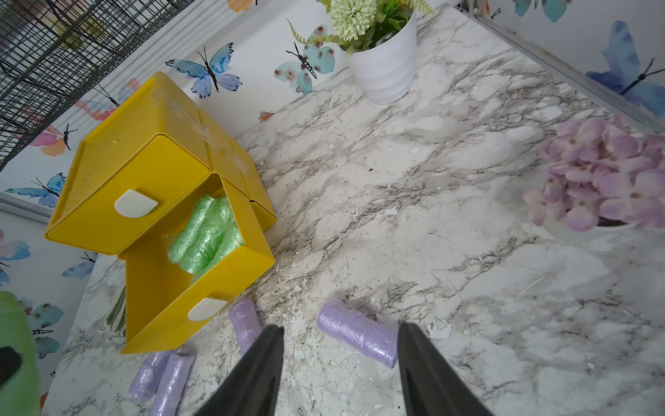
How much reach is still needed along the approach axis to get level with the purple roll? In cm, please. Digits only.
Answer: 11.2
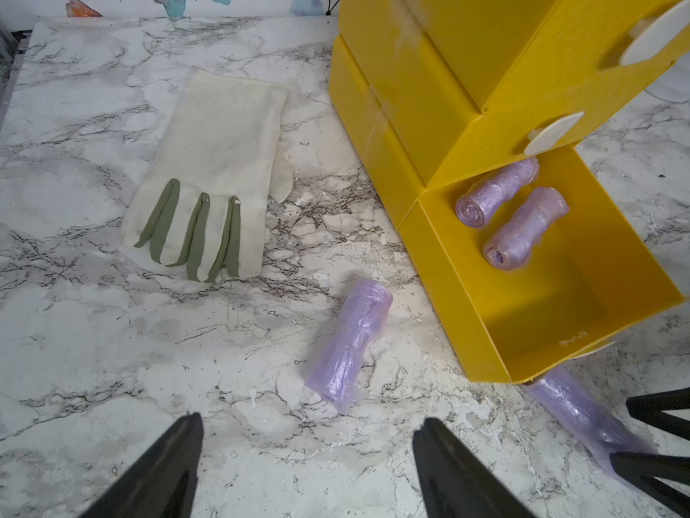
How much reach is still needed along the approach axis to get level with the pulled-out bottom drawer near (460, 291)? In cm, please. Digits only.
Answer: 14.6
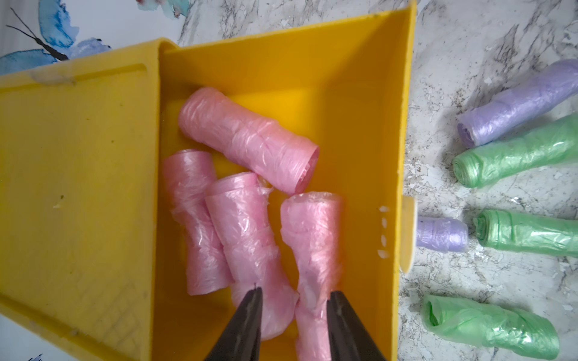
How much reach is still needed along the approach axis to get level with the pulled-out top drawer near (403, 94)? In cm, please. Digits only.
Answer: 2.4
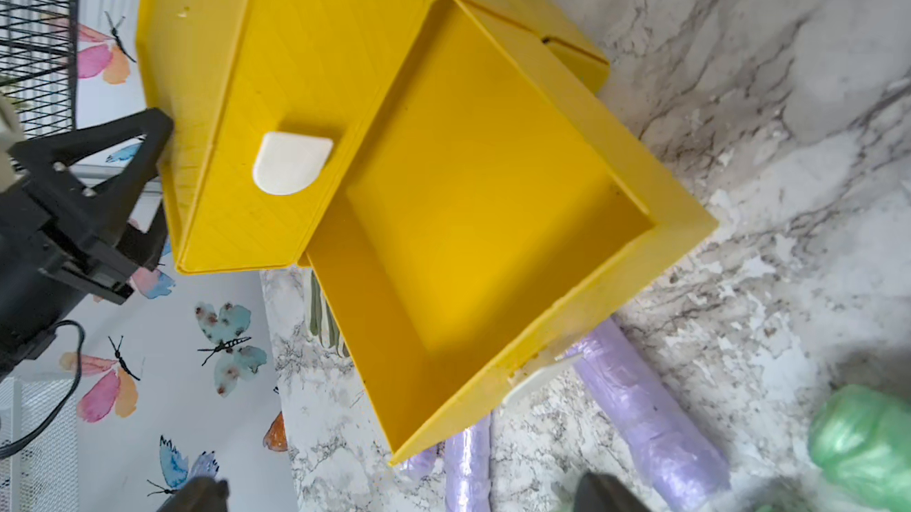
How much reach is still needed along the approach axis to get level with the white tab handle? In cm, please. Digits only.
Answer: 15.6
